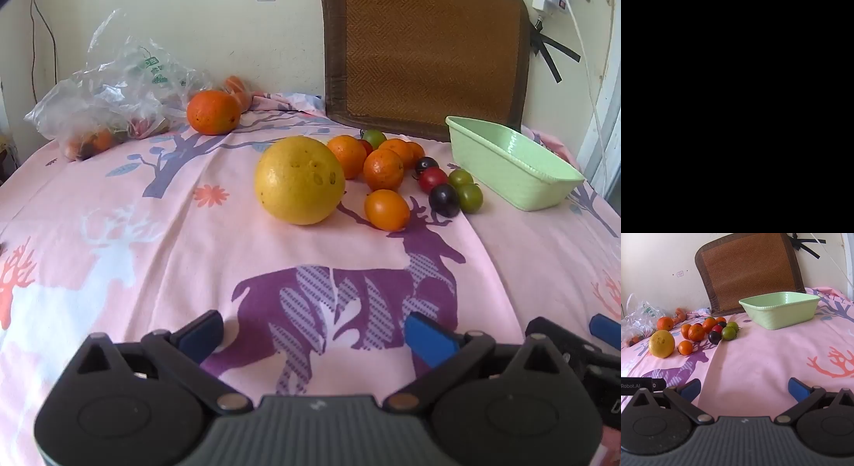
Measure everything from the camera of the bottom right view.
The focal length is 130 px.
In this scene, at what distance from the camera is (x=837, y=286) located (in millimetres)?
419

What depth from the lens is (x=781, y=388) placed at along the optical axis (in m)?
0.14

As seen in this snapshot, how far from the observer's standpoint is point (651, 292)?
54.8 cm

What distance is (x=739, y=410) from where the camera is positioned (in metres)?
0.13

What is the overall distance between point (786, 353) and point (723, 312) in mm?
341

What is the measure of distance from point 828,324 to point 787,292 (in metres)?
0.19

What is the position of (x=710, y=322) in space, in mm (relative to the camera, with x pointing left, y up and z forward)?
(66, 67, 319)

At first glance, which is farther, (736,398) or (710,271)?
(710,271)

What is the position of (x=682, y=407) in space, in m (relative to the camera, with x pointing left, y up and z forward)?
(0.031, -0.032, 0.065)

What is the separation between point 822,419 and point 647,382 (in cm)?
16.5

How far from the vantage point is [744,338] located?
0.861 ft

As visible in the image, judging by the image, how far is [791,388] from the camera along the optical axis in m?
0.13

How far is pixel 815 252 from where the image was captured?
0.37 m

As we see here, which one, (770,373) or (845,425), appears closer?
(845,425)

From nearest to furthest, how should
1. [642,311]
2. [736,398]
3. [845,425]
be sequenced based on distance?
[845,425], [736,398], [642,311]

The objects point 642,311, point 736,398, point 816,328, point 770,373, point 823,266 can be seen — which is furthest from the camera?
point 642,311

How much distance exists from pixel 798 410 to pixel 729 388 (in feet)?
0.37

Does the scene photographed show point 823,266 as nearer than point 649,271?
Yes

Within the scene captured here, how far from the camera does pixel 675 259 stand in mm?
454

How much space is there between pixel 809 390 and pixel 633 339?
2.045 feet

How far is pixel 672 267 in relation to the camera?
0.47 metres

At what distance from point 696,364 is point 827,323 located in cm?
28.0

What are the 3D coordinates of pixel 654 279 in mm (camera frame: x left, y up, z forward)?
(418, 349, 507)
